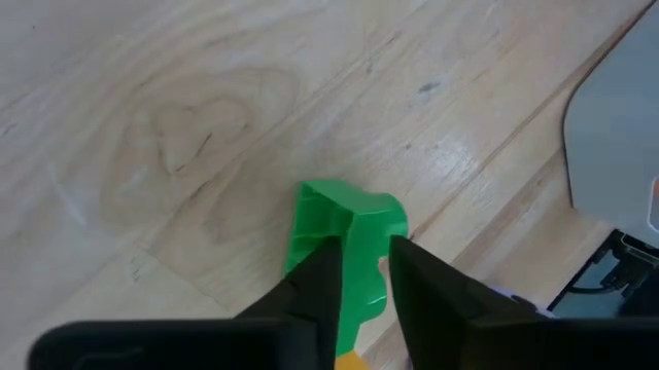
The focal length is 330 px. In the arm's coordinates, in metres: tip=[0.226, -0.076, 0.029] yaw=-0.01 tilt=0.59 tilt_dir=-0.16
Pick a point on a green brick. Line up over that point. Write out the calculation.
Green brick: at (345, 231)
Where the gripper would land: (362, 246)
Error right in the image ≈ -0.008 m
Error up in the image ≈ 0.009 m
Image right, in the arm's axes = (cos(yaw), sin(yaw)) = (cos(-0.01), sin(-0.01)) = (1.000, -0.010)
Image up, in the arm's axes = (-sin(yaw), cos(yaw)) = (0.010, 1.000)
Move = error right × image right + error up × image up = -0.008 × (1.000, -0.010) + 0.009 × (0.010, 1.000) = (-0.008, 0.009) m
Target = tip + move = (0.226, -0.076) + (-0.008, 0.009) = (0.218, -0.067) m
Length of the move = √((-0.008)² + 0.009²) = 0.012 m
Lined up already (within 0.02 m)? 0.012 < 0.02, so yes
